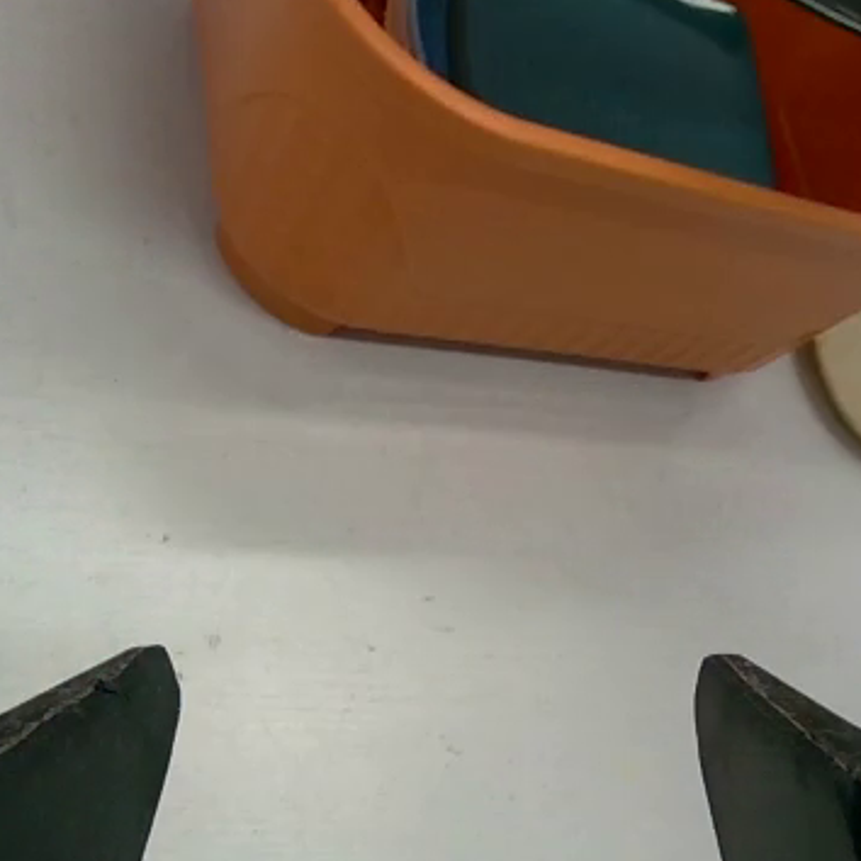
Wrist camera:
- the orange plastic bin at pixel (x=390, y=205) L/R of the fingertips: Left.
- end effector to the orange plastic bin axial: 24 cm.
